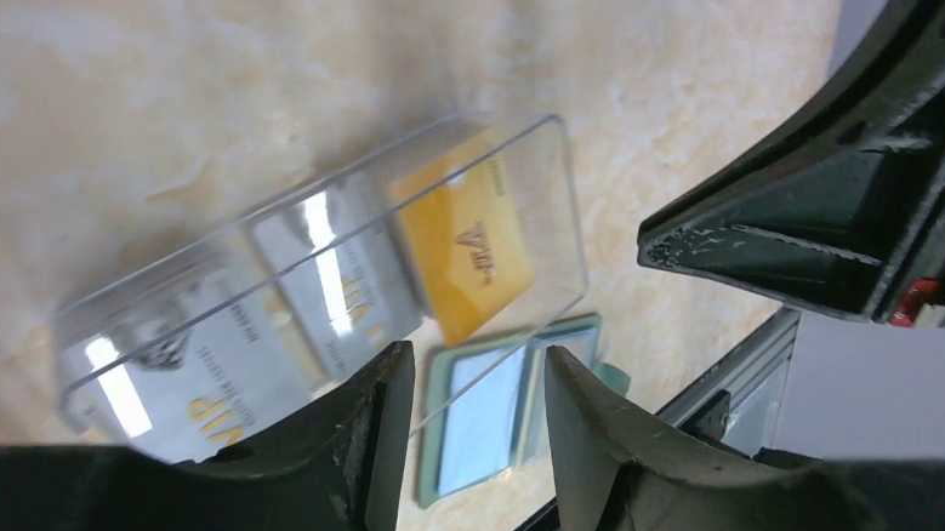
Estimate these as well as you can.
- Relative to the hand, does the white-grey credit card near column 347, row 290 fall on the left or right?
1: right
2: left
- 2
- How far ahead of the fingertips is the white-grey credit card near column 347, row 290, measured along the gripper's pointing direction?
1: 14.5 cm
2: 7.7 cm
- 2
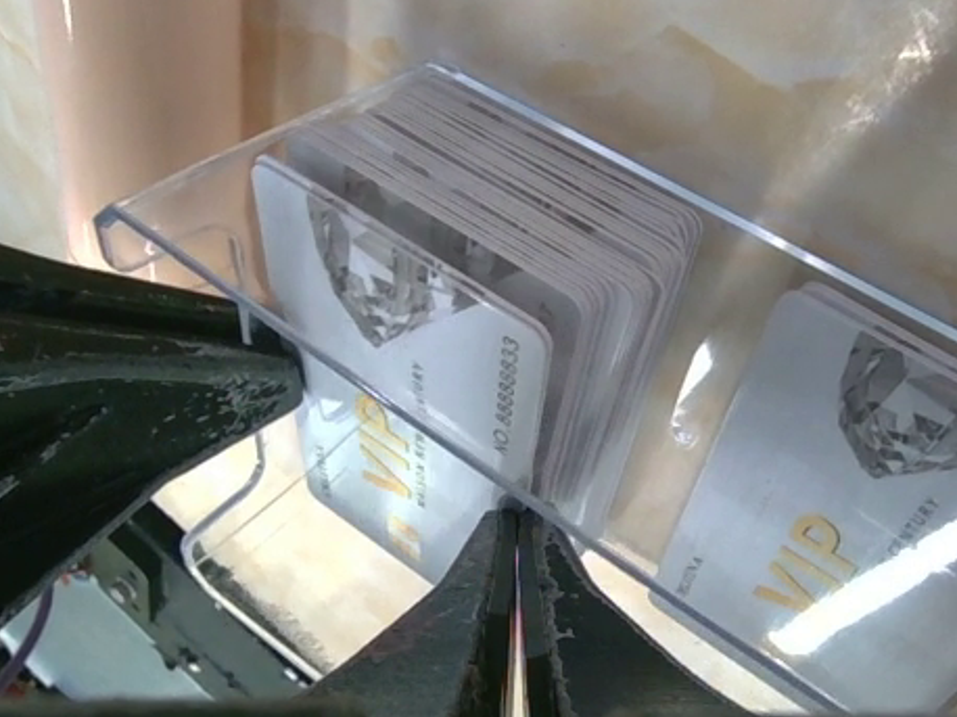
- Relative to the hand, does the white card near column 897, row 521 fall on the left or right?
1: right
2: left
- 1
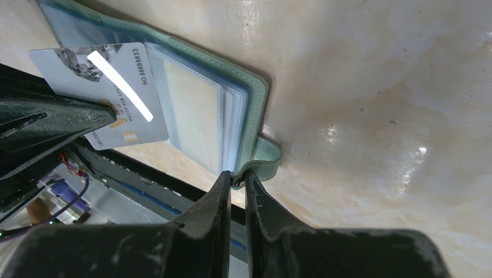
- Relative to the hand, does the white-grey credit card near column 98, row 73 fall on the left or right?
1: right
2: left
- 2
